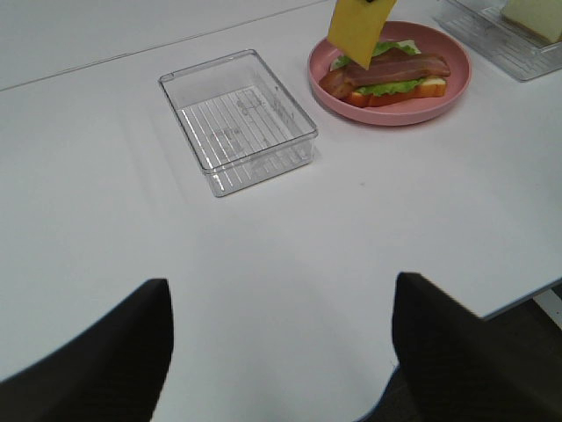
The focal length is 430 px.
lateral and vertical TCP move to the cheese at 357,19 - 9.3 centimeters to the right / 7.9 centimeters up
gripper advance to level with the cheese at 357,19 - 42.0 centimeters
